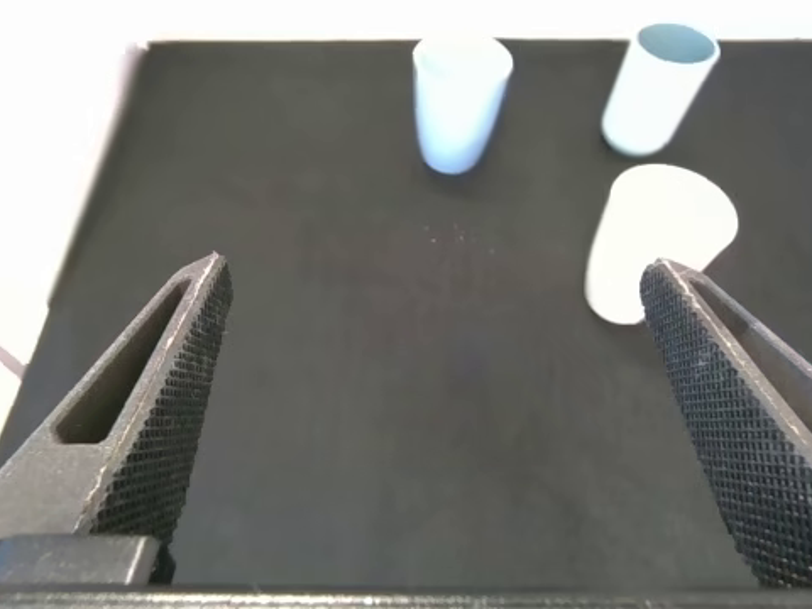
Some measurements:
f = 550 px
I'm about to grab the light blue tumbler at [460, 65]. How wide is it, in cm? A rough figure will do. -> I'd estimate 7 cm.
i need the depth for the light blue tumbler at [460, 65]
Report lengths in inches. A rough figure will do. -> Roughly 19 in.
